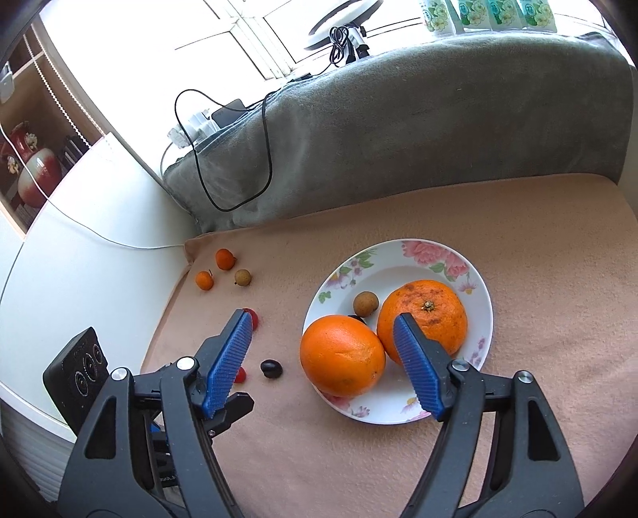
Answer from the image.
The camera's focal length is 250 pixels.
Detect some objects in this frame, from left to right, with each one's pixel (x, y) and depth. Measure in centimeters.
- white power strip: [200, 125]; 35.6 cm
- orange fruit: [204, 279]; 43.5 cm
- orange fruit: [225, 259]; 43.4 cm
- brown longan fruit: [243, 277]; 37.8 cm
- orange fruit: [340, 355]; 16.1 cm
- brown longan fruit: [365, 303]; 23.6 cm
- white floral plate: [380, 269]; 25.7 cm
- orange fruit: [438, 311]; 16.0 cm

